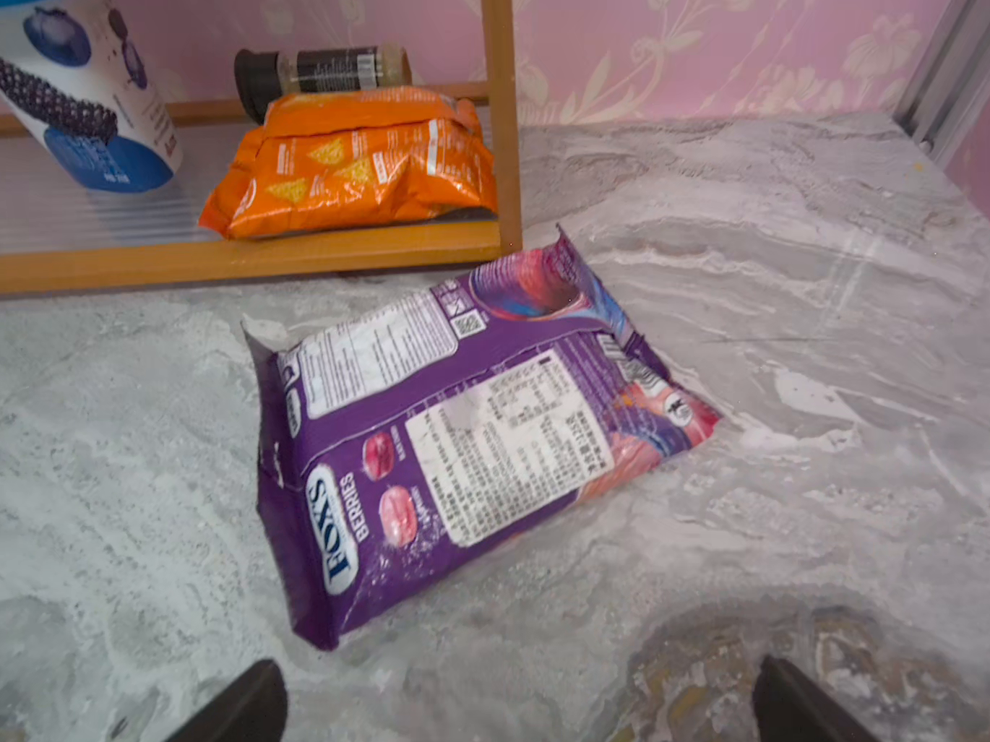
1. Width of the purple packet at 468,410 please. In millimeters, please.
151 millimeters
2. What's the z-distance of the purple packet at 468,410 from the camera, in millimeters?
169 millimeters
